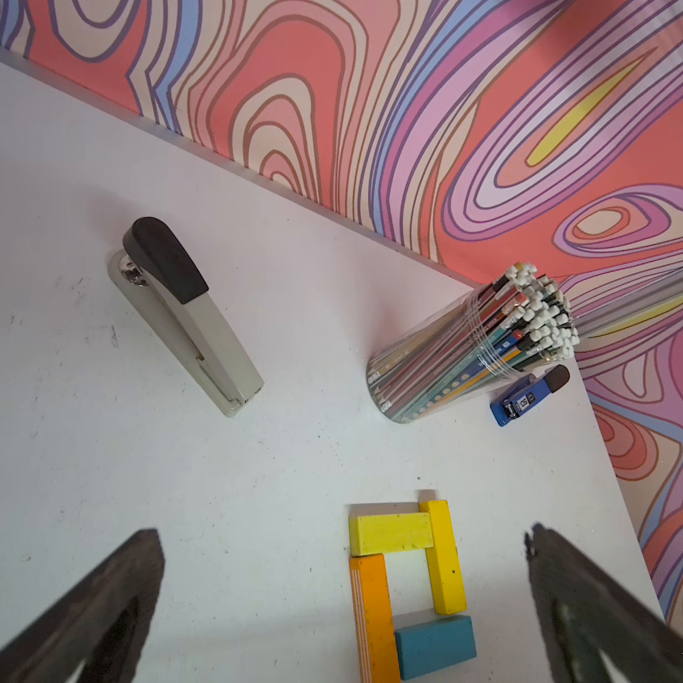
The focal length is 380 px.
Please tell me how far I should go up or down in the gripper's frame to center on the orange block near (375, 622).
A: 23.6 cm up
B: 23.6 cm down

B: 23.6 cm down

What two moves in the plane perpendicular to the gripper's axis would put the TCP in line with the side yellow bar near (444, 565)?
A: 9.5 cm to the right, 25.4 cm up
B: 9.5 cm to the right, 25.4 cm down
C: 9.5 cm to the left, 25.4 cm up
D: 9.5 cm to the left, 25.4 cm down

B: 9.5 cm to the right, 25.4 cm down

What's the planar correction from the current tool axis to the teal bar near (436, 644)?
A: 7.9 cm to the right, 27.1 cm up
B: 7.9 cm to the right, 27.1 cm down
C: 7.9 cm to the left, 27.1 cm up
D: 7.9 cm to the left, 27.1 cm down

B: 7.9 cm to the right, 27.1 cm down

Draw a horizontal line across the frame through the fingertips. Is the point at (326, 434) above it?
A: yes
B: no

A: yes

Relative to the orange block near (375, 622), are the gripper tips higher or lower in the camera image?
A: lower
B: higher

B: higher

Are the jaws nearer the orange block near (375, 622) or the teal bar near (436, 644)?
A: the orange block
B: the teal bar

A: the orange block

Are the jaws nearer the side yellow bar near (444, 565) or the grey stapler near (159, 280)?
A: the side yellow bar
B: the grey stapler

B: the grey stapler

